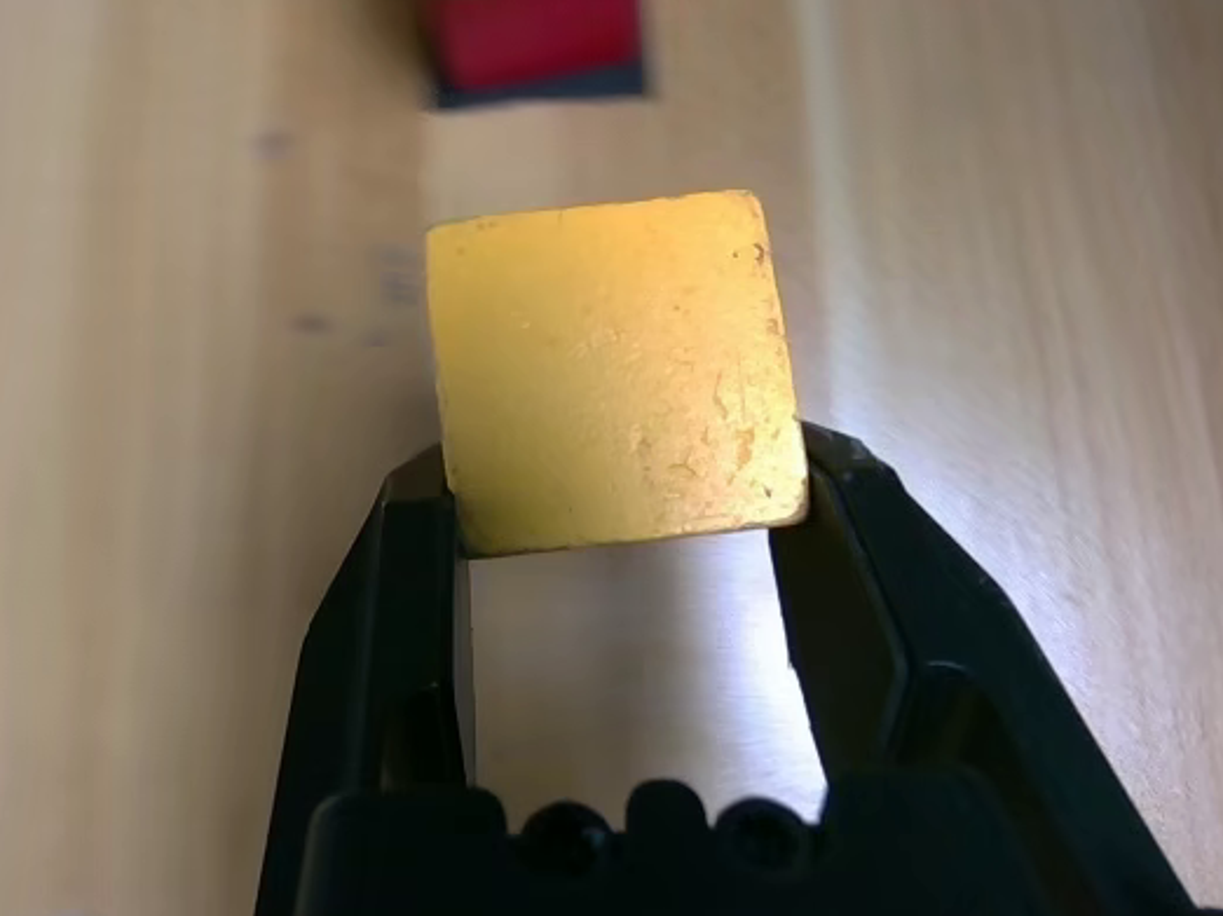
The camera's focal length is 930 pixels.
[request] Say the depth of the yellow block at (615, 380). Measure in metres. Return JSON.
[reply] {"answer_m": 0.109}
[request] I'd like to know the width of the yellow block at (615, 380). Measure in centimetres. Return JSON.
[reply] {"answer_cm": 4.1}
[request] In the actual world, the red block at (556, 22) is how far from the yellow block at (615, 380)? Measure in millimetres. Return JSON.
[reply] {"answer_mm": 110}
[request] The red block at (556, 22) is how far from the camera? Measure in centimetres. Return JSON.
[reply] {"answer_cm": 18.7}
